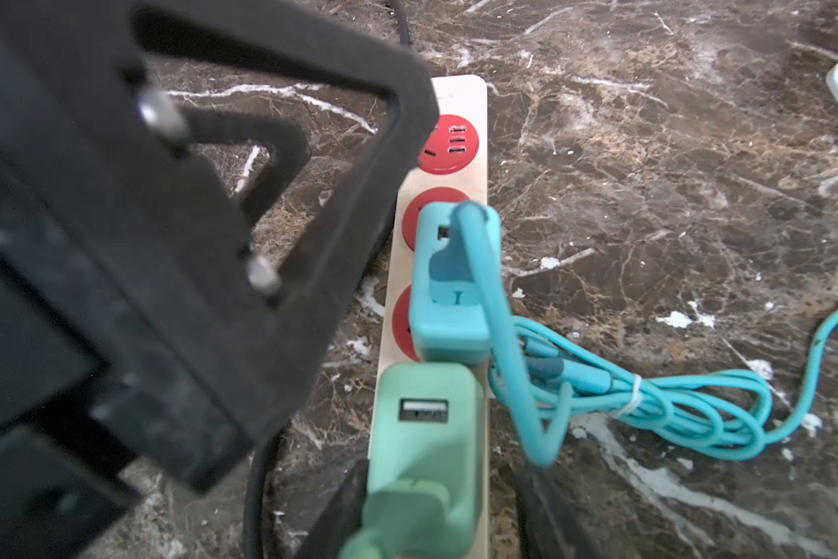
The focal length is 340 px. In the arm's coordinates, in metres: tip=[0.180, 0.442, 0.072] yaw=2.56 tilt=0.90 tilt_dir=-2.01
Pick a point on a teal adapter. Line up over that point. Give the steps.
Teal adapter: pixel (446, 317)
Spot straight below the gripper: (448, 476)
Gap right in the picture: about 0.003 m
Gap up in the picture: about 0.037 m
Picture right, in the arm's axes = (cos(yaw), sin(yaw)) = (cos(2.56), sin(2.56)) = (-0.836, 0.549)
Picture up, in the arm's axes = (-sin(yaw), cos(yaw)) = (-0.549, -0.836)
Move = gap right * picture right + gap up * picture up = 0.003 * (-0.836, 0.549) + 0.037 * (-0.549, -0.836) = (-0.023, -0.029) m
Target = tip + move = (0.180, 0.442) + (-0.023, -0.029) = (0.157, 0.413) m
Length of the move = sqrt((-0.023)^2 + (-0.029)^2) = 0.037 m
Lined up to begin with (within 0.02 m)? 0.037 >= 0.02, so no
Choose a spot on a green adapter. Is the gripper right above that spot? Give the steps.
Green adapter: pixel (426, 460)
Spot straight below the gripper: (448, 476)
Gap right in the picture: about -0.001 m
Gap up in the picture: about 0.004 m
Picture right, in the arm's axes = (cos(yaw), sin(yaw)) = (cos(2.56), sin(2.56)) = (-0.836, 0.549)
Picture up, in the arm's axes = (-sin(yaw), cos(yaw)) = (-0.549, -0.836)
Move = gap right * picture right + gap up * picture up = -0.001 * (-0.836, 0.549) + 0.004 * (-0.549, -0.836) = (-0.001, -0.004) m
Target = tip + move = (0.180, 0.442) + (-0.001, -0.004) = (0.179, 0.438) m
Length of the move = sqrt((-0.001)^2 + (-0.004)^2) = 0.004 m
Lined up (within 0.02 m)? 0.004 < 0.02, so yes
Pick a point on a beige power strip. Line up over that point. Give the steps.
Beige power strip: pixel (460, 92)
Spot straight below the gripper: (448, 476)
Gap right in the picture: about 0.001 m
Gap up in the picture: about 0.178 m
Picture right, in the arm's axes = (cos(yaw), sin(yaw)) = (cos(2.56), sin(2.56)) = (-0.836, 0.549)
Picture up, in the arm's axes = (-sin(yaw), cos(yaw)) = (-0.549, -0.836)
Move = gap right * picture right + gap up * picture up = 0.001 * (-0.836, 0.549) + 0.178 * (-0.549, -0.836) = (-0.099, -0.148) m
Target = tip + move = (0.180, 0.442) + (-0.099, -0.148) = (0.081, 0.294) m
Length of the move = sqrt((-0.099)^2 + (-0.148)^2) = 0.178 m
Lined up to begin with (within 0.02 m)? 0.178 >= 0.02, so no
